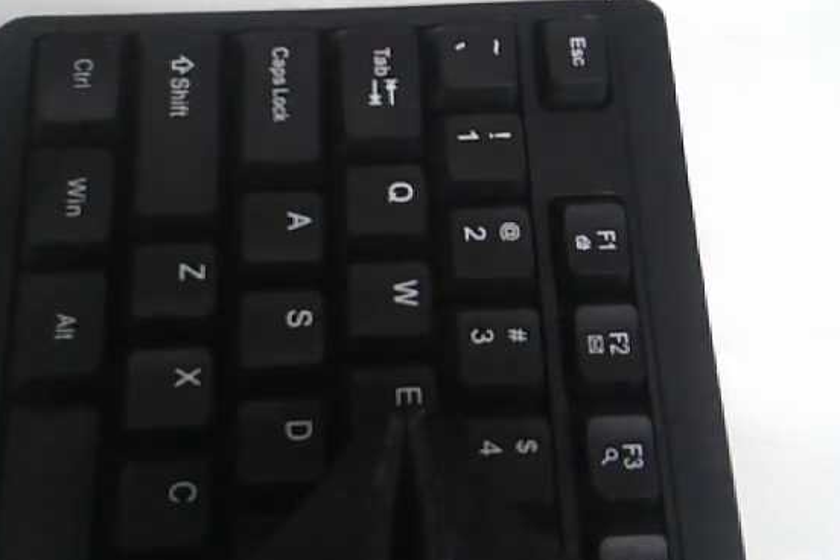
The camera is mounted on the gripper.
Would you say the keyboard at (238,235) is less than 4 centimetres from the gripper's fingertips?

No

